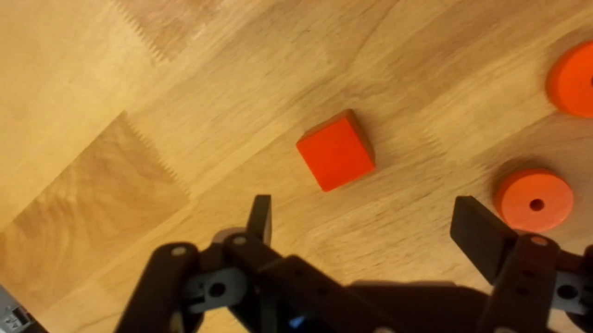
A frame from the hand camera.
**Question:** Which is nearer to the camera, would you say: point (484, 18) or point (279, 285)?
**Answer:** Point (279, 285).

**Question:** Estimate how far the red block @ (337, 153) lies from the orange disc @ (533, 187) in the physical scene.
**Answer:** 108 mm.

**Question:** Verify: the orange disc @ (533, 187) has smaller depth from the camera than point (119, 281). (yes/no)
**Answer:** Yes.

